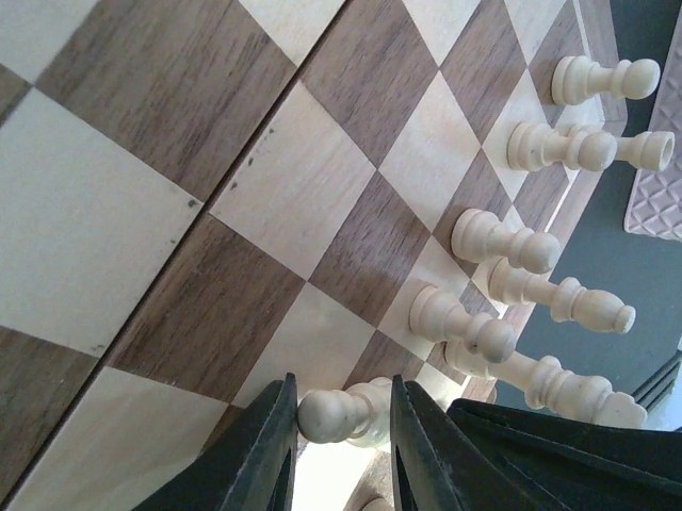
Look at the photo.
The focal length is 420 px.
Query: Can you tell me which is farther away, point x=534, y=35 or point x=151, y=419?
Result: point x=534, y=35
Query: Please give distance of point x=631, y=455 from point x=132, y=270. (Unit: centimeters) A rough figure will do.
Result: 10
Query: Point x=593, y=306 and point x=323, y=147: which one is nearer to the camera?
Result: point x=323, y=147
